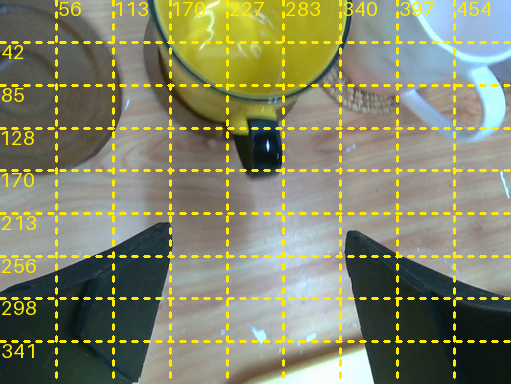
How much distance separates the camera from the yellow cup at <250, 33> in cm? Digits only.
22
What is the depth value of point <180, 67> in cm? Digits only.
13
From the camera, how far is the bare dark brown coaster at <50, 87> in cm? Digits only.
20
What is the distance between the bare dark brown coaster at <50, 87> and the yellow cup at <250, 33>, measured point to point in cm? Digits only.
13
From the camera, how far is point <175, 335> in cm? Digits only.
23
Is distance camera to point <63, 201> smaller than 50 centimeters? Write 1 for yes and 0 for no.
1
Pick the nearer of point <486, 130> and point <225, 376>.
point <486, 130>
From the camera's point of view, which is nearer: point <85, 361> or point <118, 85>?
point <85, 361>
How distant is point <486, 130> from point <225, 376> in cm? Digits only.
24
